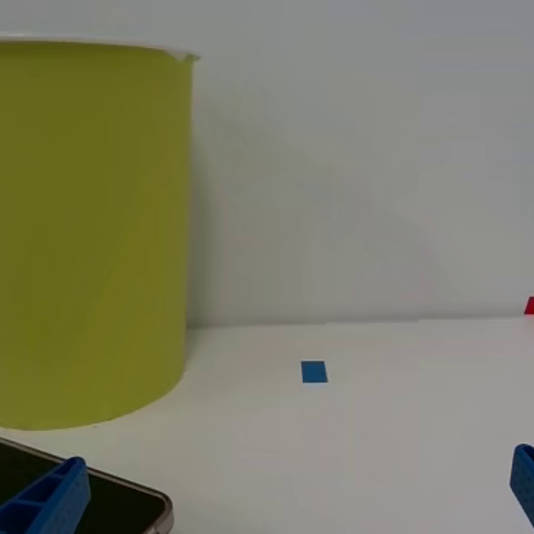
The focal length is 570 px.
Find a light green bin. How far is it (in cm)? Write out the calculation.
Location: (70, 227)
Edges: (74, 42), (74, 427)
Apparent span = 427 - 42 = 385 px
Real span: about 23.0 cm
Distance from the camera = focal length * real span / apparent span = 570 * 23.0 / 385 = 34.1 cm
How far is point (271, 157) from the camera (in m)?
0.494
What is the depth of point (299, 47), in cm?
46.4
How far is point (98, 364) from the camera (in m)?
0.363
